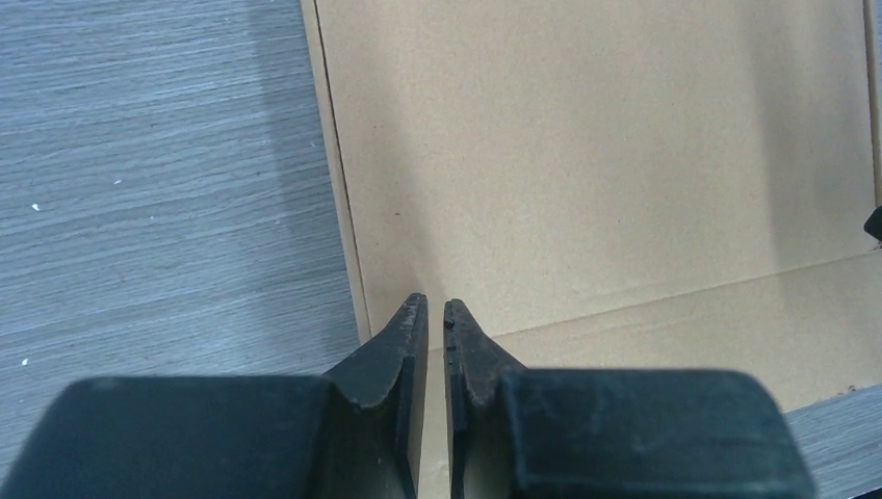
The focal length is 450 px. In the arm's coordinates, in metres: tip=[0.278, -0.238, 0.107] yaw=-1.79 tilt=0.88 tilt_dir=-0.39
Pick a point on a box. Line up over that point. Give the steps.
Box: at (604, 155)
Going straight down, the gripper lands at: (421, 297)
Error right in the picture ≈ 0.076 m
Error up in the picture ≈ 0.058 m
Picture right, in the arm's axes = (cos(yaw), sin(yaw)) = (cos(-1.79), sin(-1.79)) = (-0.217, -0.976)
Picture up, in the arm's axes = (-sin(yaw), cos(yaw)) = (0.976, -0.217)
Move = error right × picture right + error up × picture up = 0.076 × (-0.217, -0.976) + 0.058 × (0.976, -0.217) = (0.040, -0.087) m
Goal = tip + move = (0.278, -0.238) + (0.040, -0.087) = (0.318, -0.325) m
Distance to move = √(0.040² + (-0.087)²) = 0.096 m
Lined up already (within 0.02 m)? 0.096 ≥ 0.02, so no
